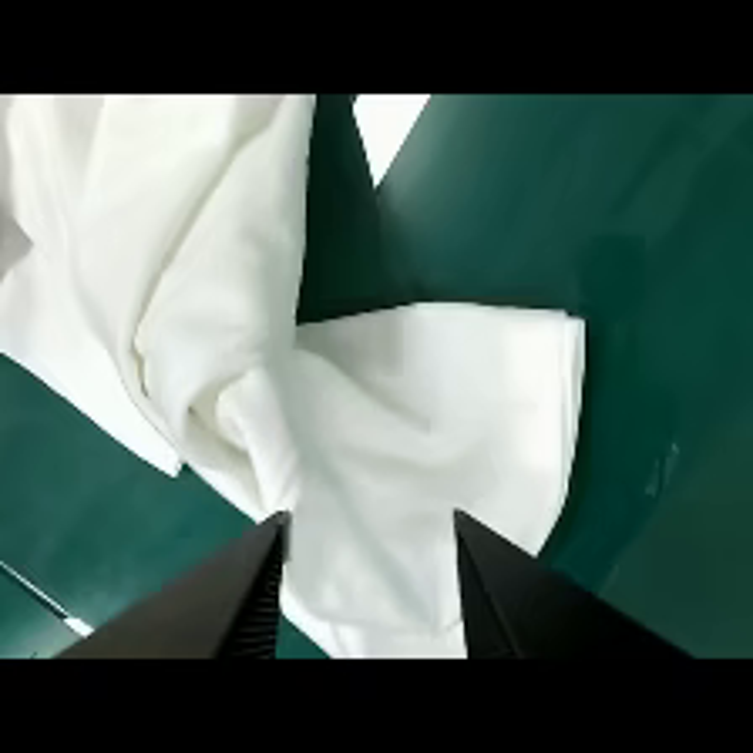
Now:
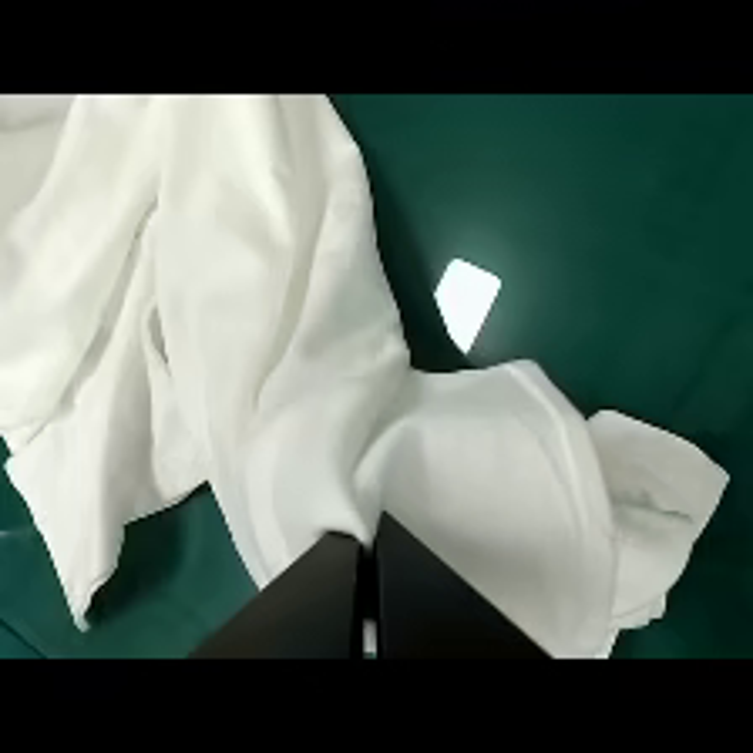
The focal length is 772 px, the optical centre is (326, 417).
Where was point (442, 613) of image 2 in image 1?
on the gripper
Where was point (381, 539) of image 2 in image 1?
on the gripper
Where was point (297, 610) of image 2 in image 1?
on the gripper
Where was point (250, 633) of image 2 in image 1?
on the gripper
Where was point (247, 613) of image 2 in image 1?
on the gripper
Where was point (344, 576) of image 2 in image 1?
on the gripper
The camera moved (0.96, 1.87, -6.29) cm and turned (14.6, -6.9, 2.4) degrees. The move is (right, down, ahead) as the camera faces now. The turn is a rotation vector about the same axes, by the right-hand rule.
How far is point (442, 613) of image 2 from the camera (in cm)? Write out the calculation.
In image 1: it moves with the camera, so can't triangulate
Estimated depth ≈ 11.6 cm
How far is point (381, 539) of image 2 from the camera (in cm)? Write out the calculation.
In image 1: it moves with the camera, so can't triangulate
Estimated depth ≈ 14.9 cm
